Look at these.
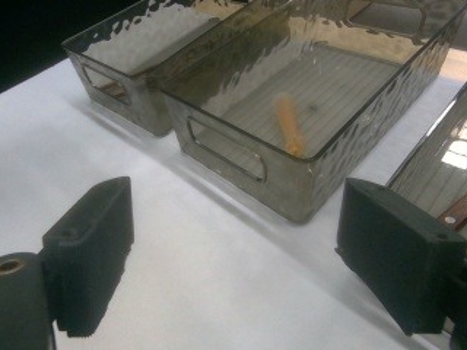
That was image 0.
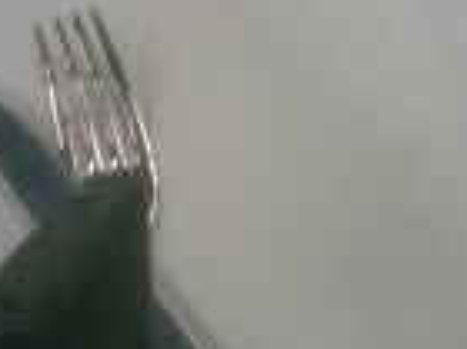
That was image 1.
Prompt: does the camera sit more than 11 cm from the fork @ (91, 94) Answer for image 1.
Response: yes

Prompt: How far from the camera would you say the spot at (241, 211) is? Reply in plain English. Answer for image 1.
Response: The spot at (241, 211) is at a depth of 19.4 cm.

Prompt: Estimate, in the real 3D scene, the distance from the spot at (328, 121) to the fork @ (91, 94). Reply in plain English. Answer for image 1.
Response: Taking depth into account, the spot at (328, 121) and the fork @ (91, 94) are 6.7 cm apart.

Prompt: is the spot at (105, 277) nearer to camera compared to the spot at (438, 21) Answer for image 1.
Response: yes

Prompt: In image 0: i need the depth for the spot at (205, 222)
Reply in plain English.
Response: The distance between the camera and the spot at (205, 222) comes out to 26.7 cm.

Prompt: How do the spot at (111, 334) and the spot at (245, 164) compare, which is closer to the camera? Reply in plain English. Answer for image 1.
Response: Looking at the spot at (111, 334) and the spot at (245, 164), what sits nearer the lens is the spot at (111, 334).

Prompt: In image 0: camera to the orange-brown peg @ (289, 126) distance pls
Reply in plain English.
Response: Along the camera's viewing axis, the orange-brown peg @ (289, 126) is 31.5 cm out.

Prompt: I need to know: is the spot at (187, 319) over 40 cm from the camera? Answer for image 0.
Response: no

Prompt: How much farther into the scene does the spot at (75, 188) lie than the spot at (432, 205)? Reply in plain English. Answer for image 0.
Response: The front-to-back separation from the spot at (432, 205) back to the spot at (75, 188) is 5.0 cm.

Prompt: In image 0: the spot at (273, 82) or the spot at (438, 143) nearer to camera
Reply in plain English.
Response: In the comparison between the spot at (273, 82) and the spot at (438, 143), the closer to the camera is the spot at (438, 143).

